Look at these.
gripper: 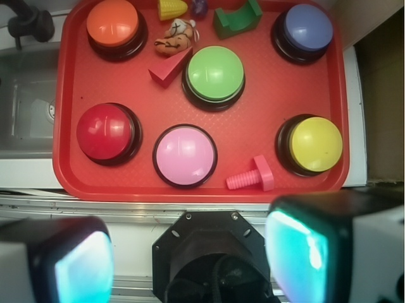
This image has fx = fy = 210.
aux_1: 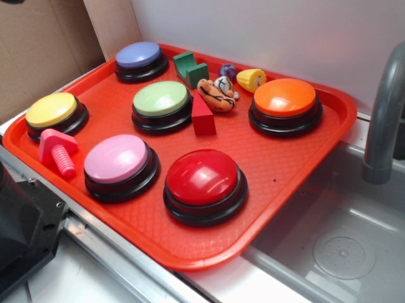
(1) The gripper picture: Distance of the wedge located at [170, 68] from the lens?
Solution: The wedge located at [170, 68] is at a depth of 26.0 centimeters.
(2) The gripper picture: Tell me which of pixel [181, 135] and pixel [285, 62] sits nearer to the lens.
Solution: Between pixel [181, 135] and pixel [285, 62], the lens is nearest to pixel [181, 135].
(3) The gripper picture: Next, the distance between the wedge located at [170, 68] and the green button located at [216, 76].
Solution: The wedge located at [170, 68] and the green button located at [216, 76] sit about 5.9 centimeters from each other.
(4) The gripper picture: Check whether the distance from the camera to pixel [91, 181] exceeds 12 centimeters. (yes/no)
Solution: Yes.
